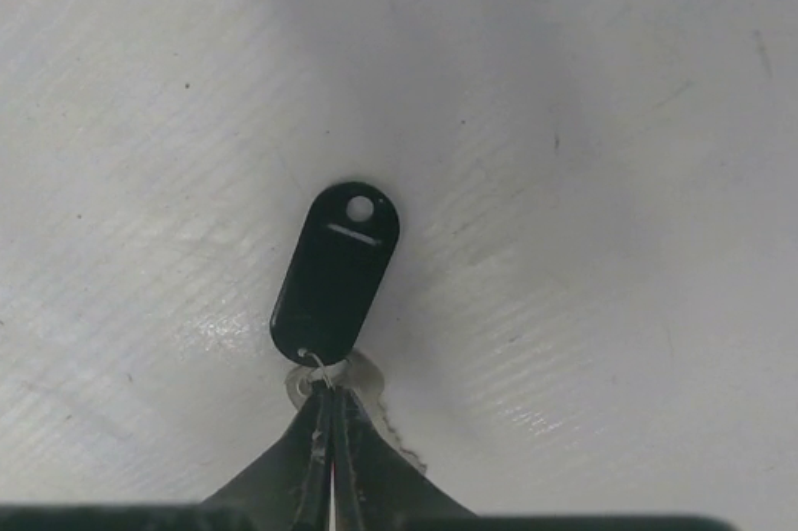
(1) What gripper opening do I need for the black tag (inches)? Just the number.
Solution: 0.8
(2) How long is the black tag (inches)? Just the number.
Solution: 1.9
